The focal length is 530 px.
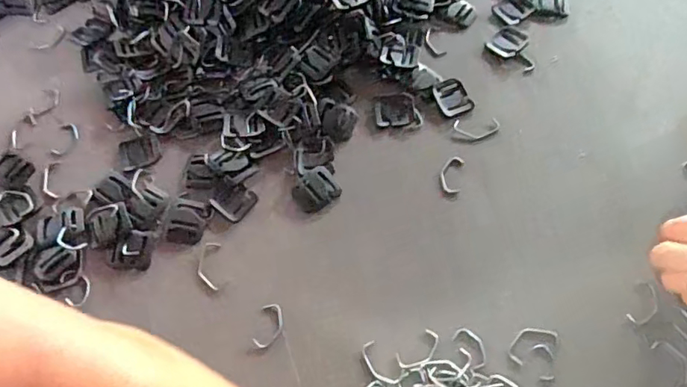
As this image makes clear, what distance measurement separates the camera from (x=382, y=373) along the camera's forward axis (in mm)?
364

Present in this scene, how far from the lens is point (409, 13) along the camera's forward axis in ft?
1.63

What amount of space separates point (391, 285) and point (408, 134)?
5.27 inches

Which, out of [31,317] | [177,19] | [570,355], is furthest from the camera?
[177,19]

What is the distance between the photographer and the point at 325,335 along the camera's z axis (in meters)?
0.38

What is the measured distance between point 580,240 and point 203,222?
0.29m

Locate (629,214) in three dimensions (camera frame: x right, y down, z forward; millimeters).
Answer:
(224, 16, 415)

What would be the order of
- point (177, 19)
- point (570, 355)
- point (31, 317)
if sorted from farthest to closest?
1. point (177, 19)
2. point (570, 355)
3. point (31, 317)

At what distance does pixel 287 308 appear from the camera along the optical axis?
0.39 m

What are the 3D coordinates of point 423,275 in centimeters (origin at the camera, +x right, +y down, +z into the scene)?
(6.0, 6.1, 39.7)

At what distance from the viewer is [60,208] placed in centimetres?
42.3

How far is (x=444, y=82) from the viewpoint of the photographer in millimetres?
474

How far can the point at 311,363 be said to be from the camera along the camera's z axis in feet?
1.21

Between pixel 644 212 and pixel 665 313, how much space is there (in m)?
0.08

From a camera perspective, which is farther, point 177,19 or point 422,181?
point 177,19

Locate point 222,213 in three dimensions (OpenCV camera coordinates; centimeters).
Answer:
(-9.5, 1.6, 42.0)

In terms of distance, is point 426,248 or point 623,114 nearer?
point 426,248

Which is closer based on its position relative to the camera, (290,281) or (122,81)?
(290,281)

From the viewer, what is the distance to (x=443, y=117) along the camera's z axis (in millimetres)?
461

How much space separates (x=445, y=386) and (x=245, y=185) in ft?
0.70

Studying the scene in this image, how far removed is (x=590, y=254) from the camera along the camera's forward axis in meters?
0.40

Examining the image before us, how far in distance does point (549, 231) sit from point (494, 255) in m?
0.05

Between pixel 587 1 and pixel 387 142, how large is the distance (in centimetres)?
25.8
